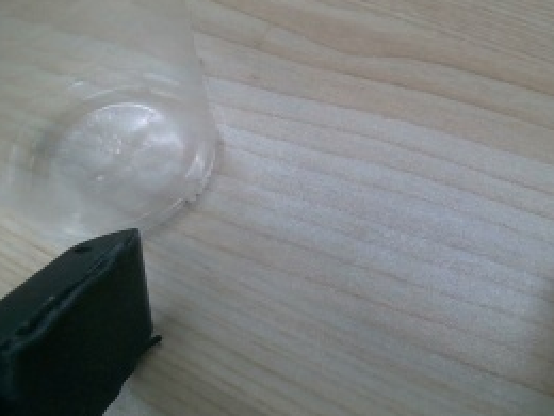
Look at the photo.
<question>is the spot at pixel (x=52, y=184) further away than 10 inches from cam</question>
<answer>no</answer>
<question>Straight-line distance, the spot at pixel (x=410, y=184) to the spot at pixel (x=52, y=184)? Roughly is fine.</question>
<answer>about 3 inches</answer>
<question>In this image, which is closer: the spot at pixel (x=299, y=267) or the spot at pixel (x=86, y=80)?</question>
<answer>the spot at pixel (x=299, y=267)</answer>
<question>Tell me how far into the scene the spot at pixel (x=410, y=184) sits, measured from the camera. Roughly is fine.</question>
<answer>about 4 inches</answer>
<question>Which is the far one, the spot at pixel (x=299, y=404) or the spot at pixel (x=361, y=133)?</question>
<answer>the spot at pixel (x=361, y=133)</answer>
